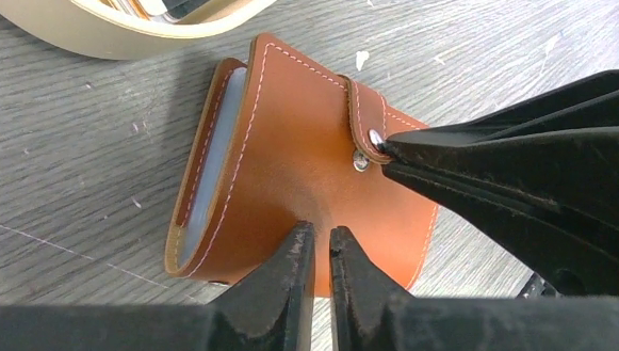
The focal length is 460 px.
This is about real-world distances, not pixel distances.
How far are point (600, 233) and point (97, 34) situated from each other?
0.113 m

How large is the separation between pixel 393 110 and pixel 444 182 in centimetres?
5.2

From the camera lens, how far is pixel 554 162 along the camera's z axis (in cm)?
9.8

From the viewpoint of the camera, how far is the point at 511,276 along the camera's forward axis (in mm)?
309

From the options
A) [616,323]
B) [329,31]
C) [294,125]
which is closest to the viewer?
[616,323]

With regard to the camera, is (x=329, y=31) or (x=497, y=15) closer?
(x=329, y=31)

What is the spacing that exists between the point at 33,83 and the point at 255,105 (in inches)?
2.23

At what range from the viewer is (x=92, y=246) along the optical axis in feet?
0.424

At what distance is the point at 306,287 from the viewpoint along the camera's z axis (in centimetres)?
11.2

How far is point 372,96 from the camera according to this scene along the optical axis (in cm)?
16.6

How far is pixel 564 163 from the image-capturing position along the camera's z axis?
0.095 metres

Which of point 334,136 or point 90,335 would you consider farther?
point 334,136

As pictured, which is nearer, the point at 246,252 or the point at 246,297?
the point at 246,297

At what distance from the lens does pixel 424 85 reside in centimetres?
23.7

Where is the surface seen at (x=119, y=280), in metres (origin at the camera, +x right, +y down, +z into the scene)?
(-0.054, 0.030, 0.134)

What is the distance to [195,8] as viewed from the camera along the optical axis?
13.1cm

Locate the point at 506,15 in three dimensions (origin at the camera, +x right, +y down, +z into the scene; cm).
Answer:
(13.2, -10.7, 30.2)

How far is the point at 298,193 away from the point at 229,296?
6.2 centimetres

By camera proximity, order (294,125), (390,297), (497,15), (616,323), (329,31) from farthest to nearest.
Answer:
1. (497,15)
2. (329,31)
3. (294,125)
4. (390,297)
5. (616,323)

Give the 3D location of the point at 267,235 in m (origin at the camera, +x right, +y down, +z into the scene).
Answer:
(-0.012, 0.018, 0.138)

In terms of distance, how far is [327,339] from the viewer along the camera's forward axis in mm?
191

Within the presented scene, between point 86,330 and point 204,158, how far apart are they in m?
0.117

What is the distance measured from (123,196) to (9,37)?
0.049m
